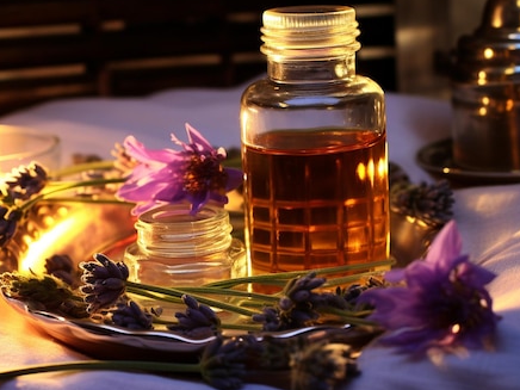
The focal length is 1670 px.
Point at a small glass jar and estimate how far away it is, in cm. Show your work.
Pixel: (185, 247)
Edge pixels: (125, 249), (243, 247)
Size in the image = sqrt((243 - 125)**2 + (249 - 247)**2) = 118 px
Actual size ~ 4.4 cm
Distance = focal length * actual size / size in the image = 1670 * 4.4 / 118 = 62.3 cm
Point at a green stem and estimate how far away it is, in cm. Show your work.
Pixel: (298, 273)
Edge pixels: (208, 285), (394, 261)
Size in the image = sqrt((394 - 208)**2 + (285 - 261)**2) = 188 px
Actual size ~ 6.6 cm
Distance = focal length * actual size / size in the image = 1670 * 6.6 / 188 = 58.6 cm
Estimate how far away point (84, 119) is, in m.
0.911
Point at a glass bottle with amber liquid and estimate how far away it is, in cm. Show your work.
Pixel: (313, 147)
Edge pixels: (310, 6), (317, 266)
Size in the image = sqrt((317 - 310)**2 + (266 - 6)**2) = 260 px
Actual size ~ 9.7 cm
Distance = focal length * actual size / size in the image = 1670 * 9.7 / 260 = 62.3 cm
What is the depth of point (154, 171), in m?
0.649
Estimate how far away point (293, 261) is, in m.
0.632
